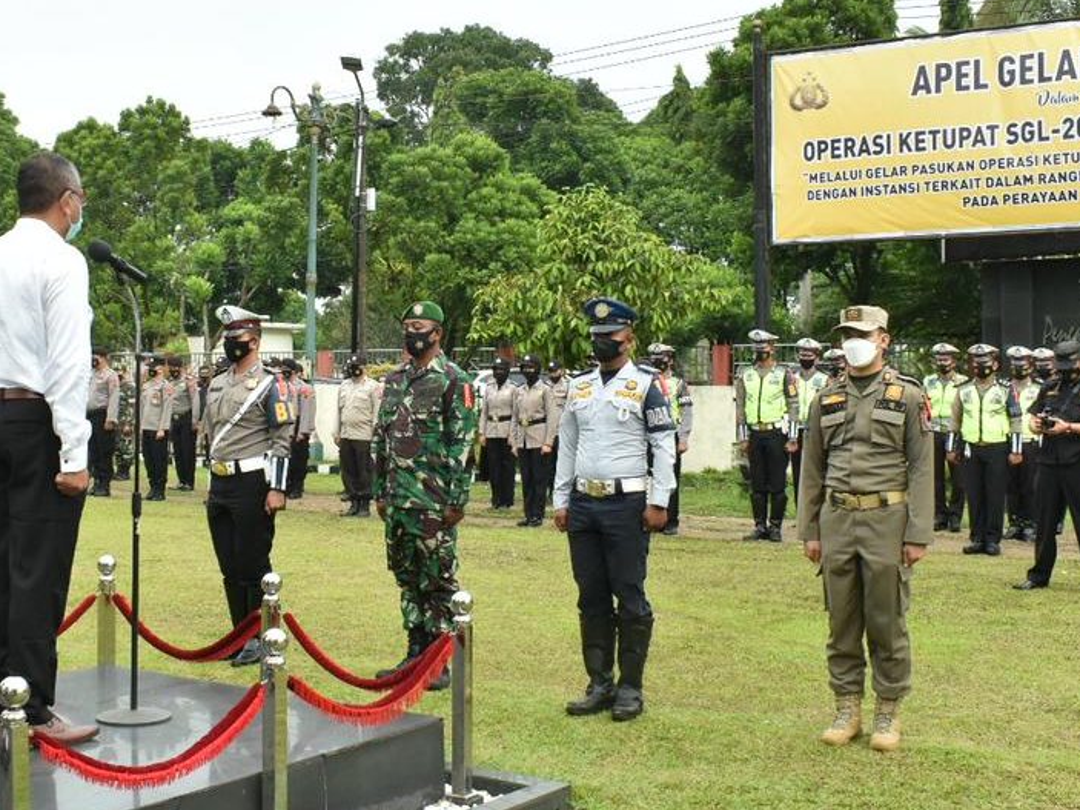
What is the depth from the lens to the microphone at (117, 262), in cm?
528.9
